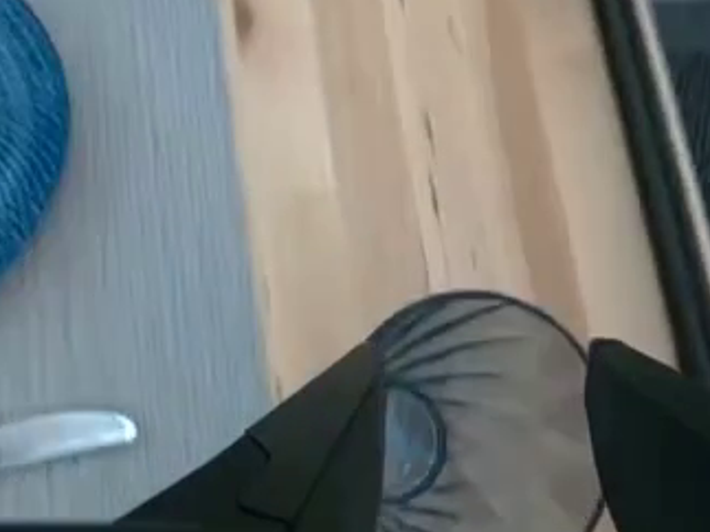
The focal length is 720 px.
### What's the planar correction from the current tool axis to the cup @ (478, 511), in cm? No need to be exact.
right by 2 cm; down by 20 cm

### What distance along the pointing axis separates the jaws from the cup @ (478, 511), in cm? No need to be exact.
around 19 cm

